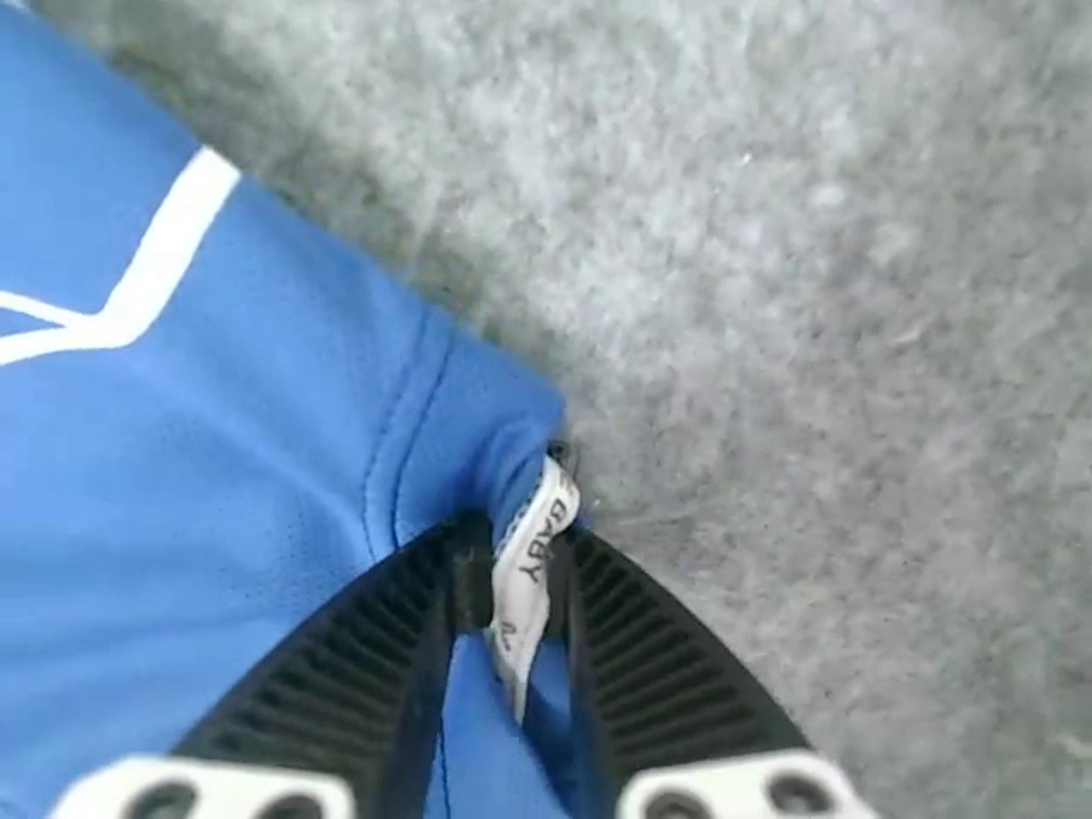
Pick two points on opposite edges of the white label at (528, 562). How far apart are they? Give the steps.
Real size: about 3.7 cm
Edges: (499, 675), (556, 460)
Size in the image = sqrt((556 - 499)^2 + (675 - 460)^2) = 222 px
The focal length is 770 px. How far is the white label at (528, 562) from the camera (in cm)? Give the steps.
Depth = focal length * real size / size in the image = 770 * 3.7 / 222 = 12.8 cm
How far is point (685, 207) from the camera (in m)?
0.116
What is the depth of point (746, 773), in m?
0.074
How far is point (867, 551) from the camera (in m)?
0.138
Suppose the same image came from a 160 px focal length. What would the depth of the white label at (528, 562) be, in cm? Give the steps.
Depth = focal length * real size / size in the image = 160 * 3.7 / 222 = 2.7 cm
